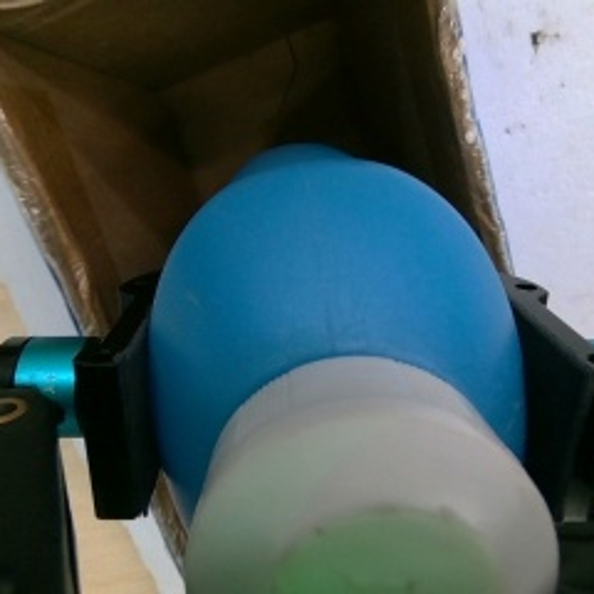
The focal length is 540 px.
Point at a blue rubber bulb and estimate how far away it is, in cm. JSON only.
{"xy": [327, 266], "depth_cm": 8.0}
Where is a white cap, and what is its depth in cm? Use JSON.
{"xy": [372, 496], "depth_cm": 5.2}
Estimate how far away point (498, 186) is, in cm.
27.2
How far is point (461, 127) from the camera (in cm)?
11.1
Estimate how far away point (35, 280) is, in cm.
30.8
